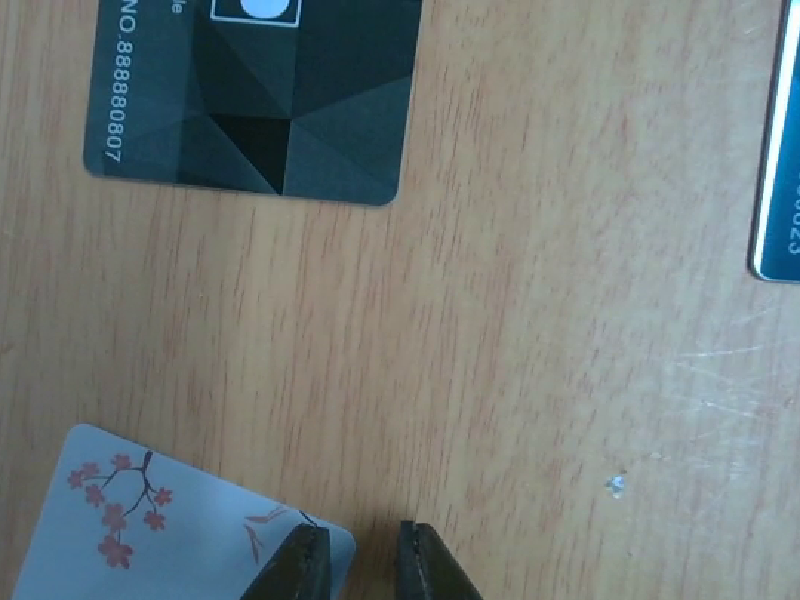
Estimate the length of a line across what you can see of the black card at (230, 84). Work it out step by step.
Physical size ≈ 5.4 cm
Edges: (94, 71), (407, 103)
Size in the image = √((407 − 94)² + (103 − 71)²) = 315 px
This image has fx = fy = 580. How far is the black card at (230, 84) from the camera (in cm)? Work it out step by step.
Distance = focal length × physical size ÷ size in the image = 580 × 5.4 ÷ 315 = 9.9 cm
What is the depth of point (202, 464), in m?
0.10
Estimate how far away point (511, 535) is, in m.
0.10
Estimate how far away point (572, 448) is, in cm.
9.5
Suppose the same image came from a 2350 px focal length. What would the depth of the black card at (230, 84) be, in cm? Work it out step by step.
Distance = focal length × physical size ÷ size in the image = 2350 × 5.4 ÷ 315 = 40.3 cm
